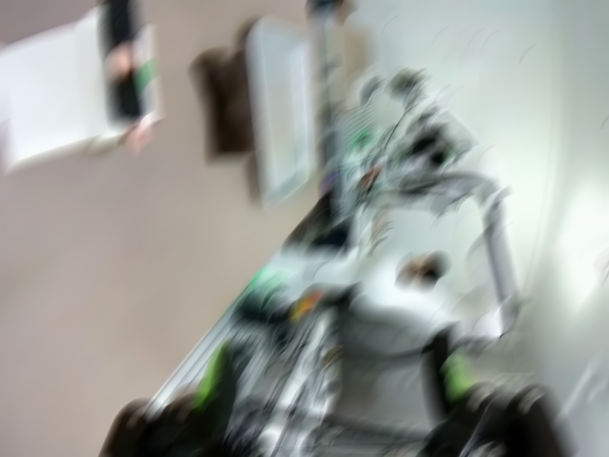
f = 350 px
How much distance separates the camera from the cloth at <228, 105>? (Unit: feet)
1.6
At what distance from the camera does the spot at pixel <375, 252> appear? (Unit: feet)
3.1
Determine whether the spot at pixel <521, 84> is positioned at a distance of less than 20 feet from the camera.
Yes.
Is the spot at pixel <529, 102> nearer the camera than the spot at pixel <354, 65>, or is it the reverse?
spot at pixel <354, 65>
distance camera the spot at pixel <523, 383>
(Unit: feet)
8.9
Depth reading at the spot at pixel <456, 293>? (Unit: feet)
13.1
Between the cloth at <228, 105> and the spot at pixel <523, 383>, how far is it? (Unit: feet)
11.9
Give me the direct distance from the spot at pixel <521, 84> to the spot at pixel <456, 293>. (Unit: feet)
8.5
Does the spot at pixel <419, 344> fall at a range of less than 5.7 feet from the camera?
No.
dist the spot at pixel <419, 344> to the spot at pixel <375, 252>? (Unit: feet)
9.6
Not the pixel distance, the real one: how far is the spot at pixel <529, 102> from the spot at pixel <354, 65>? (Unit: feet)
7.1
